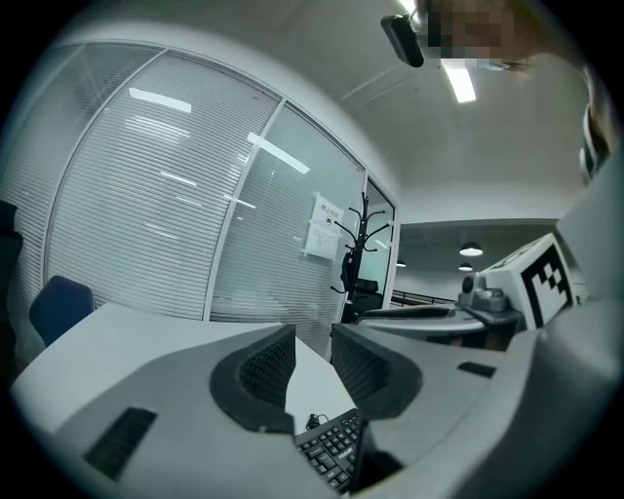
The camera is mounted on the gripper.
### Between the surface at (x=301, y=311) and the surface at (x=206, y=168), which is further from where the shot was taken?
The surface at (x=301, y=311)

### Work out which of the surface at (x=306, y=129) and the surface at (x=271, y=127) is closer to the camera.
The surface at (x=271, y=127)

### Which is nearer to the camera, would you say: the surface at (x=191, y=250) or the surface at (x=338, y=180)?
The surface at (x=191, y=250)

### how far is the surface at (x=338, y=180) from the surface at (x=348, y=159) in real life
33.6 cm

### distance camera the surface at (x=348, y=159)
132.0 cm

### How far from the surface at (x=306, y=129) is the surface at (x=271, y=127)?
32.7 cm

